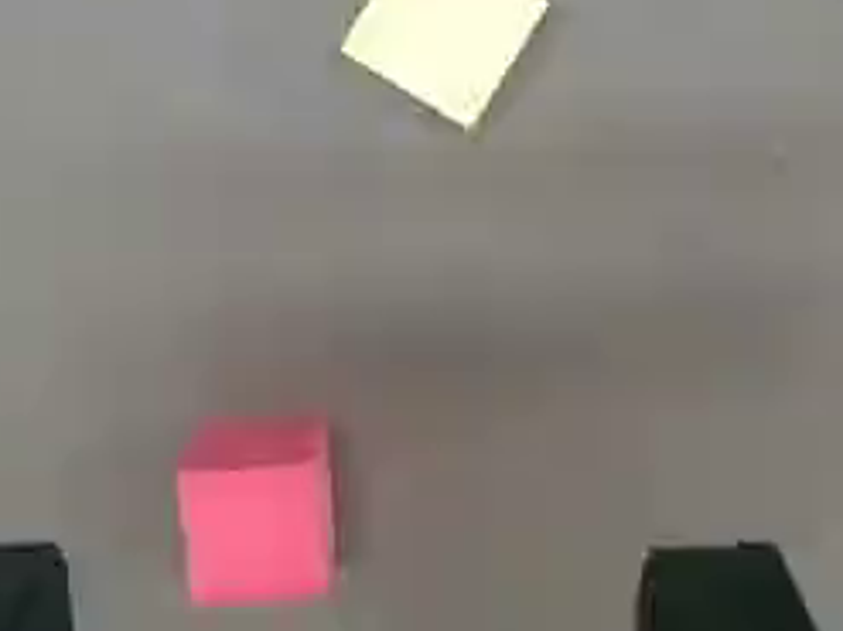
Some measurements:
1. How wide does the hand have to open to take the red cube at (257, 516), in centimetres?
6.7 cm
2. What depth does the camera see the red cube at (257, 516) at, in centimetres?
56.2 cm
